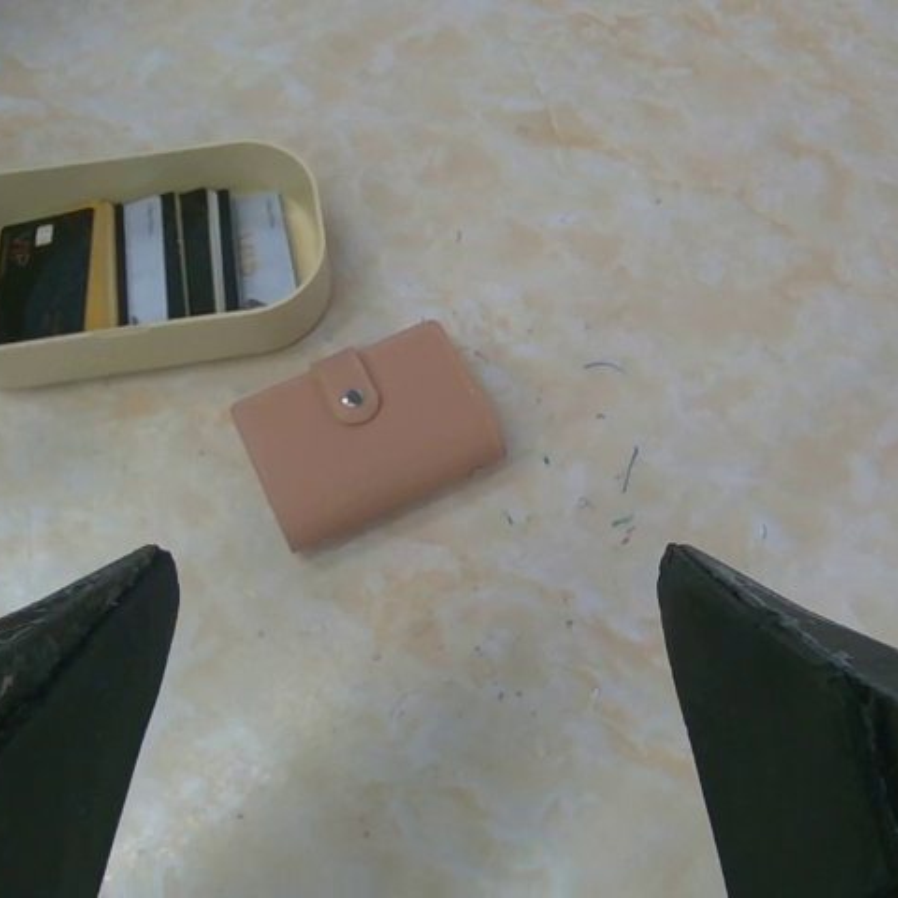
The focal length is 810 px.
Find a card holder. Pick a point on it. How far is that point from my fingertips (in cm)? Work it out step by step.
Where the fingertips would meet: pixel (416, 566), depth: about 14.9 cm
Card holder: pixel (375, 429), depth: about 35.5 cm
Ahead = object depth - fingertip depth = 35.5 - 14.9 = 20.6 cm
Right of the fingertips: about -2.4 cm
Down from the fingertips: about -3.2 cm
Straight-line distance = sqrt(ahead^2 + right^2 + down^2) = sqrt(20.6^2 + (-2.4)^2 + (-3.2)^2) = 21.0 cm
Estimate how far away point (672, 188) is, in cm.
44.2
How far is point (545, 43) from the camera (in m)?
0.483
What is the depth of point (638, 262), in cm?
42.2
